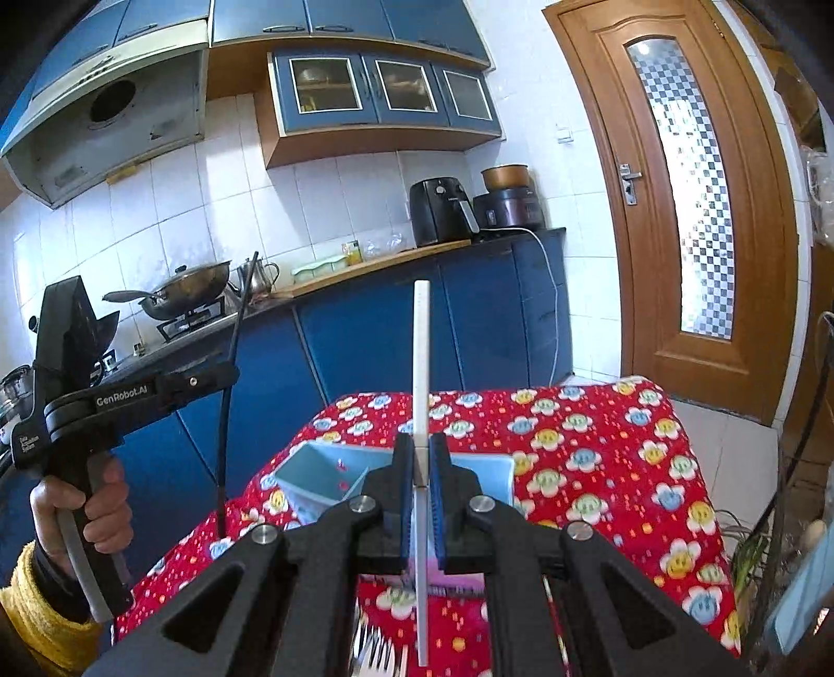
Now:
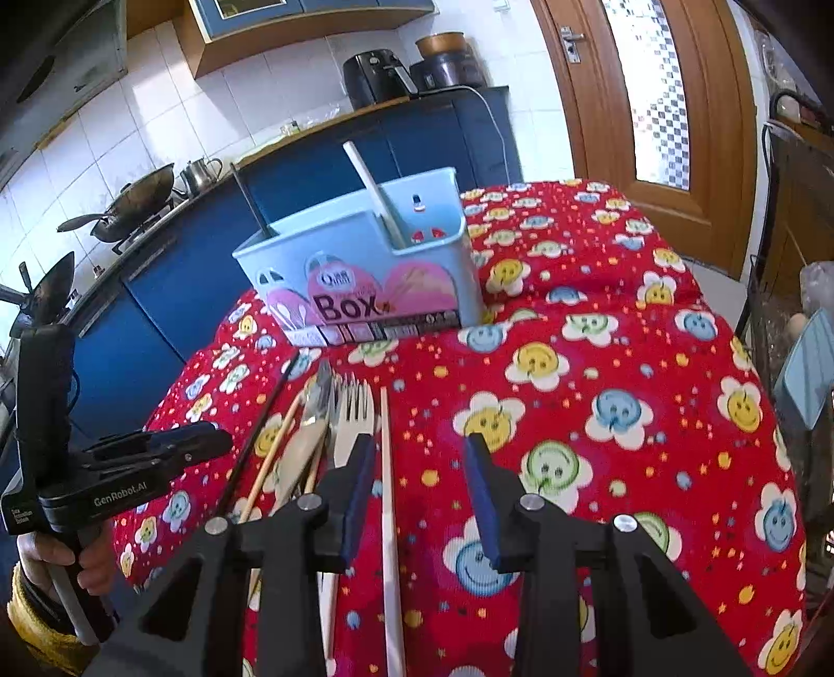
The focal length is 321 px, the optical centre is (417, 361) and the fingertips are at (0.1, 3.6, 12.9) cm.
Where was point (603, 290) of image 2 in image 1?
[630, 559]
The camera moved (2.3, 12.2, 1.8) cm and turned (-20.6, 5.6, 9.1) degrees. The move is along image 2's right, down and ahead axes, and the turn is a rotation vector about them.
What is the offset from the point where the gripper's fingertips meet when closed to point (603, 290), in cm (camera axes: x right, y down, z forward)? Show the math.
Same point in image 1: (630, 559)
Lens distortion: too large to triangulate
Depth ≈ 23.4 cm
Right of the camera ≈ 15.8 cm
Down from the camera ≈ -6.1 cm
From the fingertips = (right, down, depth) − fingertips = (15.8, -6.1, 23.4) − (0.1, 3.6, 12.9) = (15.7, -9.7, 10.5) cm
If I closed now, would that point be between the fingertips? no
